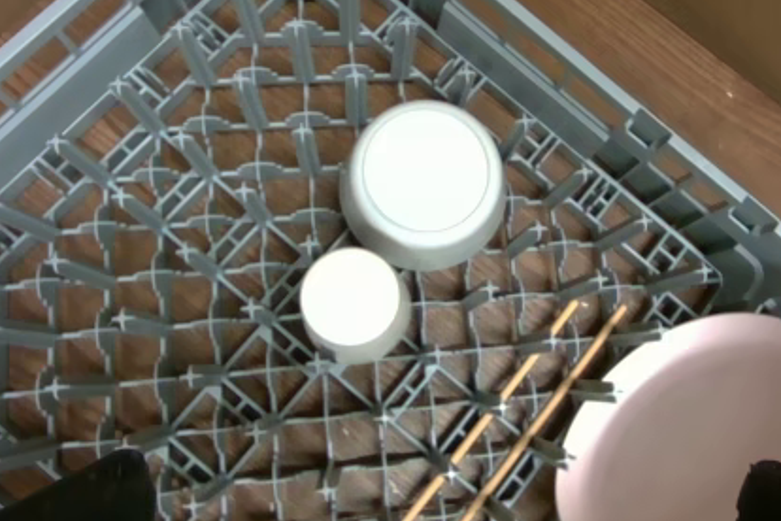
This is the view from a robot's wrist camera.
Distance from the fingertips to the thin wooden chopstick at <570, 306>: 39.1 cm.
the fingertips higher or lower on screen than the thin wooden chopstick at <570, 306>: Lower.
